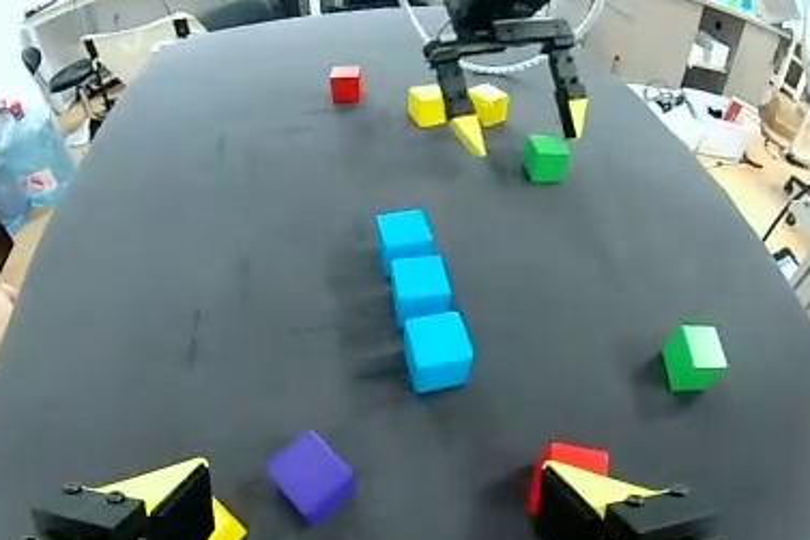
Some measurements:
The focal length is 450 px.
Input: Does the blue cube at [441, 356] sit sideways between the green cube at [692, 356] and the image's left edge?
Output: yes
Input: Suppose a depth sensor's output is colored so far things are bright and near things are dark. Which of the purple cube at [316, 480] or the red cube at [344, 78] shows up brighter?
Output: the red cube
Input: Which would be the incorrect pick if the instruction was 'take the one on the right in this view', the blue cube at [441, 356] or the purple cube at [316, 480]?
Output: the purple cube
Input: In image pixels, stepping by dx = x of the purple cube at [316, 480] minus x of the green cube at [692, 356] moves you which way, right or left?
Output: left
